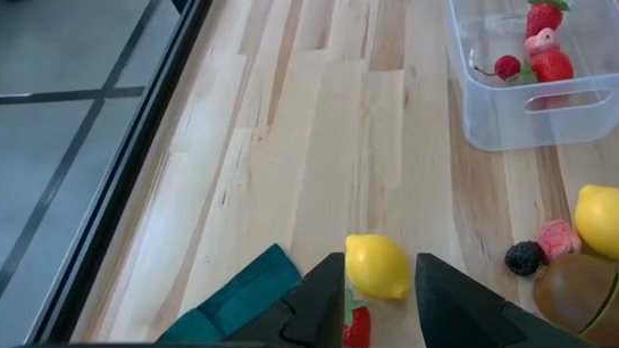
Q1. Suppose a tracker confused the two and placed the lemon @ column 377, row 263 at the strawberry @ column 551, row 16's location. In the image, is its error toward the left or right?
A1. Right

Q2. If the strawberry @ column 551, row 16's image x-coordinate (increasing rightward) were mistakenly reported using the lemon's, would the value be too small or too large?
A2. Too small

